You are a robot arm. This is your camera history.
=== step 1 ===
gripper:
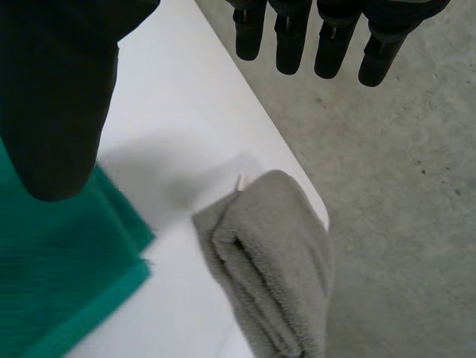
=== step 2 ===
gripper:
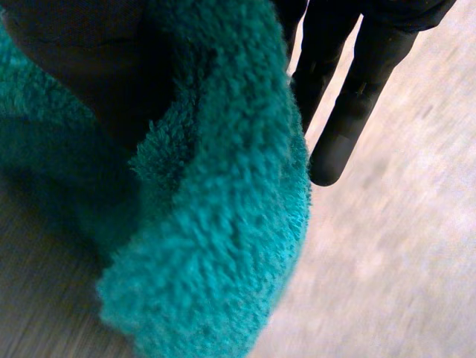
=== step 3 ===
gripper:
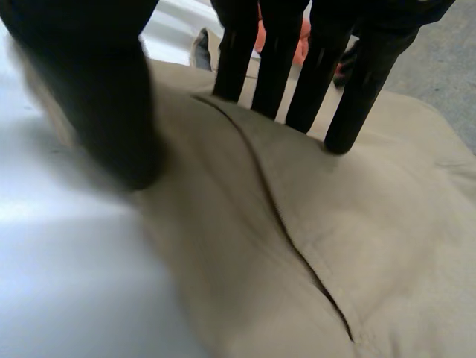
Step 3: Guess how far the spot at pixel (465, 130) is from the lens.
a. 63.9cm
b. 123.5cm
a
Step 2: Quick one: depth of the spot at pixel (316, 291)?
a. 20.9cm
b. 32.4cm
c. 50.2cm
c
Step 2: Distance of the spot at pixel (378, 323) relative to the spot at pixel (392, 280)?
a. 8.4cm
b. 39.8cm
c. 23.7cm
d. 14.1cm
a
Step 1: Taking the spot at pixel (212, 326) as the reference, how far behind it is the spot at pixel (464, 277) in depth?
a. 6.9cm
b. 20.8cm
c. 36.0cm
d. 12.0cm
c
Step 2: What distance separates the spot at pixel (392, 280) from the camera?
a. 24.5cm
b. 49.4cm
b
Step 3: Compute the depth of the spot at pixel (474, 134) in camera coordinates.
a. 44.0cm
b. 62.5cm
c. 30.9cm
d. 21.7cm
b
